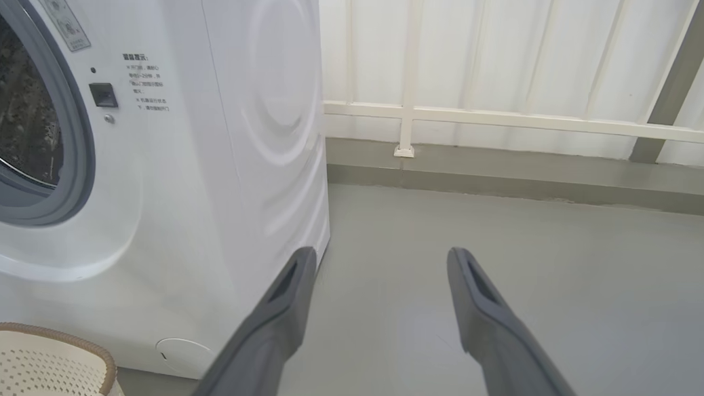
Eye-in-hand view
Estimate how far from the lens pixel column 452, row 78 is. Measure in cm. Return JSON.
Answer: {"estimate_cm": 104}
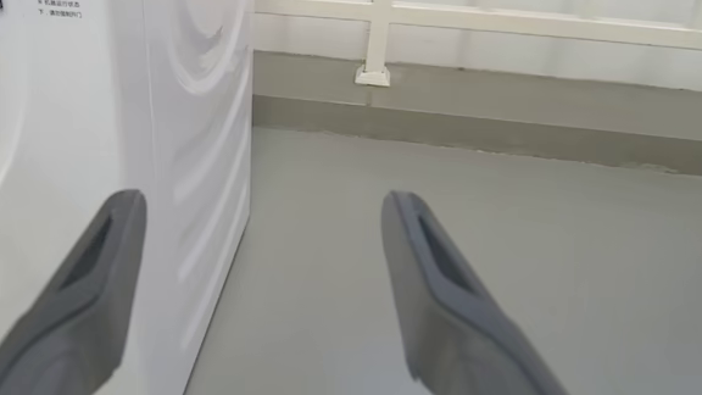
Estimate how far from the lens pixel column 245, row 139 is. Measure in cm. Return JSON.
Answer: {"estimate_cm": 77}
